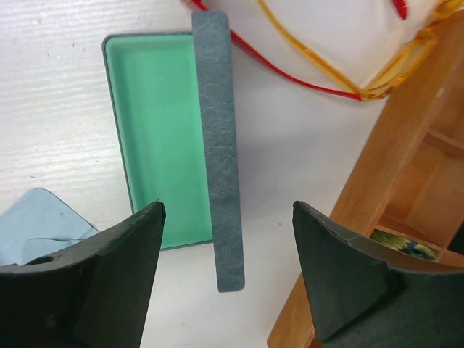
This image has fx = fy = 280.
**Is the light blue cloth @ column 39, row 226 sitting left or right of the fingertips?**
left

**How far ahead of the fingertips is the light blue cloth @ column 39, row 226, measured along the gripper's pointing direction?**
around 27mm

